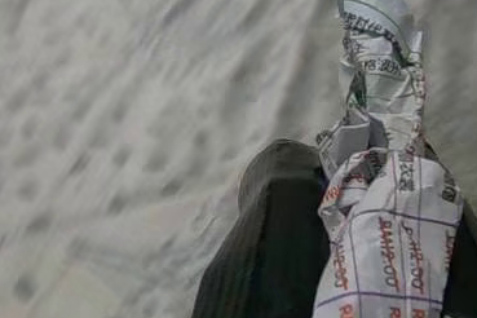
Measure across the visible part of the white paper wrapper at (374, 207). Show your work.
Actual size ≈ 1.7 cm
Opposite edges: (322, 201), (459, 219)
Apparent size = √((459 − 322)² + (219 − 201)²) = 138 px
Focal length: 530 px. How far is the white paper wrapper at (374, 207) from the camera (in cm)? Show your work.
Depth = focal length × actual size / apparent size = 530 × 1.7 / 138 = 6.5 cm
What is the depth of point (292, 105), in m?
0.244
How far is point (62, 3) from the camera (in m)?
0.265
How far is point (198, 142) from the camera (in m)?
0.214
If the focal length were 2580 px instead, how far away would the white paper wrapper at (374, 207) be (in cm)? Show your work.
Depth = focal length × actual size / apparent size = 2580 × 1.7 / 138 = 31.8 cm
